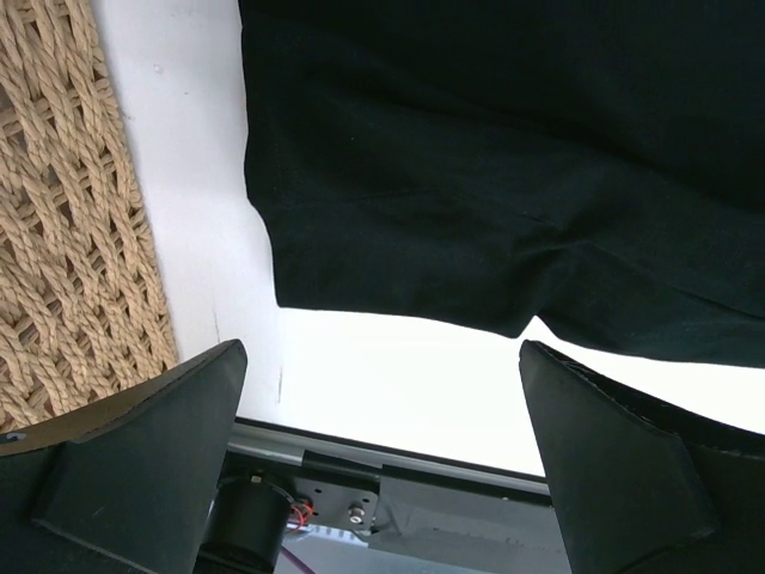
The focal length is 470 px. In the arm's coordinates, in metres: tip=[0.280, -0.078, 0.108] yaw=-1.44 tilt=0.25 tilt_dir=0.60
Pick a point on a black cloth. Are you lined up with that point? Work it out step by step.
Black cloth: pixel (487, 164)
Spot straight below the gripper: (402, 219)
Offset right in the picture ≈ 0.033 m
Offset up in the picture ≈ 0.032 m
Picture right, in the arm's axes = (cos(yaw), sin(yaw)) = (cos(-1.44), sin(-1.44)) = (0.130, -0.991)
Picture up, in the arm's axes = (-sin(yaw), cos(yaw)) = (0.991, 0.130)
Move = offset right * picture right + offset up * picture up = 0.033 * (0.130, -0.991) + 0.032 * (0.991, 0.130) = (0.036, -0.029) m
New position = tip + move = (0.280, -0.078) + (0.036, -0.029) = (0.316, -0.107) m
Length of the move = sqrt(0.036^2 + (-0.029)^2) = 0.046 m
Lined up (within 0.02 m)? 0.046 >= 0.02, so no
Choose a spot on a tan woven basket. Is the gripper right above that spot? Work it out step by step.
Tan woven basket: pixel (86, 334)
Spot straight below the gripper: (402, 219)
Offset right in the picture ≈ -0.142 m
Offset up in the picture ≈ -0.042 m
Picture right, in the arm's axes = (cos(yaw), sin(yaw)) = (cos(-1.44), sin(-1.44)) = (0.130, -0.991)
Picture up, in the arm's axes = (-sin(yaw), cos(yaw)) = (0.991, 0.130)
Move = offset right * picture right + offset up * picture up = -0.142 * (0.130, -0.991) + (-0.042) * (0.991, 0.130) = (-0.060, 0.135) m
New position = tip + move = (0.280, -0.078) + (-0.060, 0.135) = (0.220, 0.057) m
Length of the move = sqrt((-0.060)^2 + 0.135^2) = 0.148 m
Lined up (within 0.02 m)? 0.148 >= 0.02, so no
